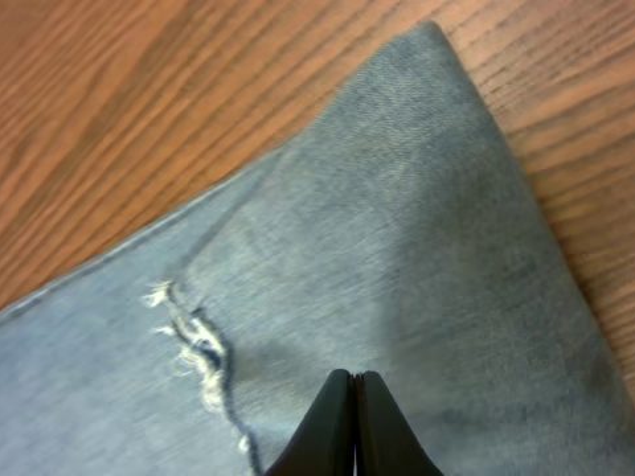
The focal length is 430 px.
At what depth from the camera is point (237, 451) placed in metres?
0.239

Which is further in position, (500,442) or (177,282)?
(177,282)

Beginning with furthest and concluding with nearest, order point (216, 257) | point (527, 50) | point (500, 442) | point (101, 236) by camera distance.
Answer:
point (101, 236), point (216, 257), point (500, 442), point (527, 50)

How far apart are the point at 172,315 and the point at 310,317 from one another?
3.19 inches

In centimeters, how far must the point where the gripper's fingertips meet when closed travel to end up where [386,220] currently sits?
9.7

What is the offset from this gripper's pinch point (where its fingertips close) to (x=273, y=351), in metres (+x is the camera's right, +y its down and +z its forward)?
(-0.029, 0.021, 0.119)

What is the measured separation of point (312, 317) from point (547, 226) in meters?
0.109

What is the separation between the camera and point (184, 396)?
245mm

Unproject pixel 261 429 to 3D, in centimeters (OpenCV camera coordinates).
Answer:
(-2.9, 9.9, 22.5)

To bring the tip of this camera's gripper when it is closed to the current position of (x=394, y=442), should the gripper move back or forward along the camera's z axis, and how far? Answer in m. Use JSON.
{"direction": "back", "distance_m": 0.034}

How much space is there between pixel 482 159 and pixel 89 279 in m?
0.220

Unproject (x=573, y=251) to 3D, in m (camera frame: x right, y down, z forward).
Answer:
(0.100, 0.005, 0.160)

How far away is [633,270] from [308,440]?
15.3 cm

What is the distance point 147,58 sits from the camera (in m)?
0.213

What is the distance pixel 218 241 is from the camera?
0.708 feet

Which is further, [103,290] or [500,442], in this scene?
[103,290]

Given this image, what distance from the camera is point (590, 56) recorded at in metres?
0.146

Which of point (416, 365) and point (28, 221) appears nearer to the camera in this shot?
point (416, 365)

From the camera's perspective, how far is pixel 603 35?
14.3 cm

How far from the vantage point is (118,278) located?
9.64 inches

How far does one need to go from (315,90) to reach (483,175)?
0.261ft

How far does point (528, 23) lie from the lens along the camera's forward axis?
0.495ft

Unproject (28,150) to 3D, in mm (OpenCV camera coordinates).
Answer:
(-160, -49, 252)

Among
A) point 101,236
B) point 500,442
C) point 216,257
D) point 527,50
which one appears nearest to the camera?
point 527,50

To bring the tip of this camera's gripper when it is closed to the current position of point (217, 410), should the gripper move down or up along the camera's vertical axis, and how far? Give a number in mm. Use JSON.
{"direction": "down", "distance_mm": 59}

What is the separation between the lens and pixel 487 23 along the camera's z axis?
6.14 inches

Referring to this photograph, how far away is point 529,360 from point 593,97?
0.340 ft
